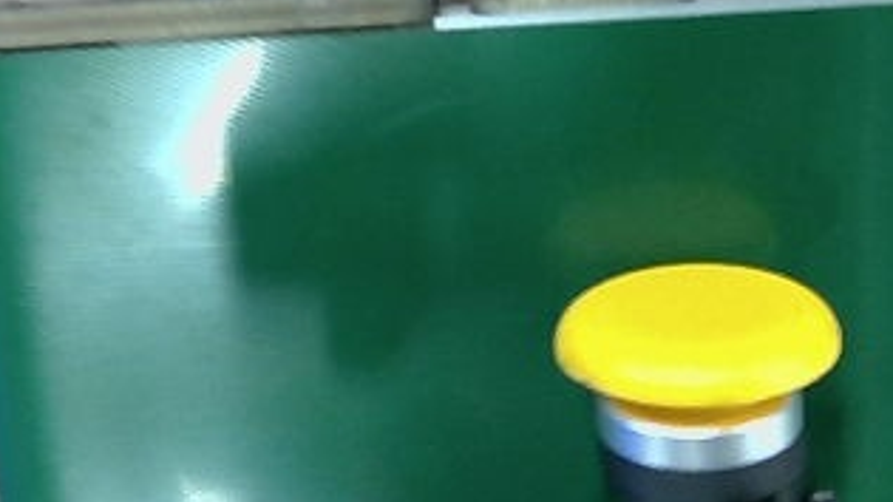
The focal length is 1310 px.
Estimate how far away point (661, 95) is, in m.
0.20
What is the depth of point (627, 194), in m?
0.20
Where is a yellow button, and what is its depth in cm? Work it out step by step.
Position in the image: (664, 338)
Edges: (557, 340), (840, 340)
Apparent size = 840 - 557 = 283 px
Real size: about 4.2 cm
Depth = focal length * real size / apparent size = 1310 * 4.2 / 283 = 19.4 cm
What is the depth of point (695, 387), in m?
0.19
